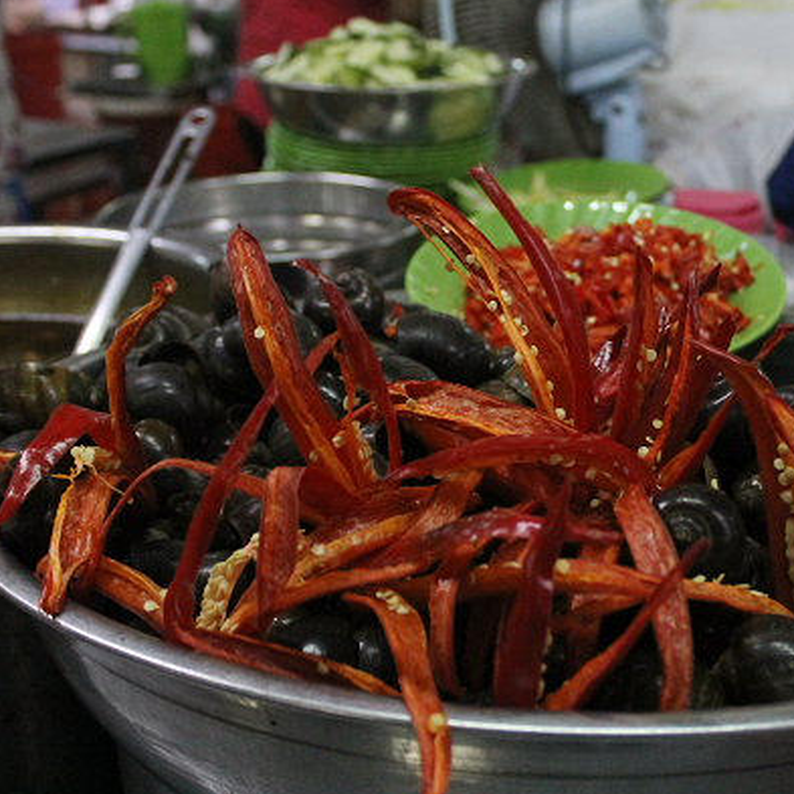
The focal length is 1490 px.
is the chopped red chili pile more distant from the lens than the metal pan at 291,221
Nope.
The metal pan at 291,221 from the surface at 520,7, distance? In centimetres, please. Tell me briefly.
38.3 cm or so.
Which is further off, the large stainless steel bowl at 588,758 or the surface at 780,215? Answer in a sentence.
It would be the surface at 780,215.
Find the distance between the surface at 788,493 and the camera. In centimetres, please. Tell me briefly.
58.2 cm from the camera.
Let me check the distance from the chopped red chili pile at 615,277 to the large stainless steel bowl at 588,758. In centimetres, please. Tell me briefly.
Looks like 46.0 cm.
